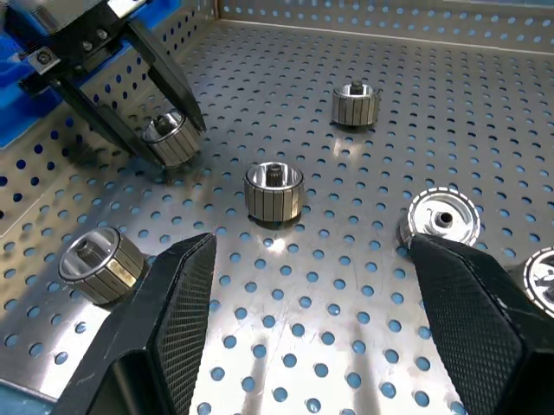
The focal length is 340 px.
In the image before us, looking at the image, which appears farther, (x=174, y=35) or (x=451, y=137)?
(x=174, y=35)

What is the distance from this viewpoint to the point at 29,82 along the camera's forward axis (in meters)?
0.199

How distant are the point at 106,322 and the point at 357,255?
16.3 cm

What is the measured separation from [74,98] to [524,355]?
242mm

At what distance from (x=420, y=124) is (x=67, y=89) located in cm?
25.8

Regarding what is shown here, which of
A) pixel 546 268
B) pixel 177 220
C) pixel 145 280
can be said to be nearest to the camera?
pixel 145 280

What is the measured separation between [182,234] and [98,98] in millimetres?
140

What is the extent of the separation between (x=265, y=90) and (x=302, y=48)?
93 millimetres

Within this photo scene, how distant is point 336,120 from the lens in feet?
0.909

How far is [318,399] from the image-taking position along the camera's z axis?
153 mm

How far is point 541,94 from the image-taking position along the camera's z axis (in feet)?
0.996

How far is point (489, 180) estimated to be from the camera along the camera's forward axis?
237 millimetres

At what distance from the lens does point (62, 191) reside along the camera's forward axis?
24.1cm

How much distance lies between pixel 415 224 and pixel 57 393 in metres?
0.204

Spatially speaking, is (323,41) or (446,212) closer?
(446,212)

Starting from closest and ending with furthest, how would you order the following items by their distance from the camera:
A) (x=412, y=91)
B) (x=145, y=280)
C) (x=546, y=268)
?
(x=145, y=280), (x=546, y=268), (x=412, y=91)

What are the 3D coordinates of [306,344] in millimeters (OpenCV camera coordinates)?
(19, 69, 170)

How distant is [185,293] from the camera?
0.243 feet

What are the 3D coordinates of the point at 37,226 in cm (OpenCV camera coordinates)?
(-15.2, 1.3, 22.2)

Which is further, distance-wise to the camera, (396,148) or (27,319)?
(396,148)

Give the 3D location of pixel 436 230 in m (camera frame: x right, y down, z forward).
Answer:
(0.094, 0.013, 0.191)

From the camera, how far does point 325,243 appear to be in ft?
0.683

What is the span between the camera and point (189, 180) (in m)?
0.246
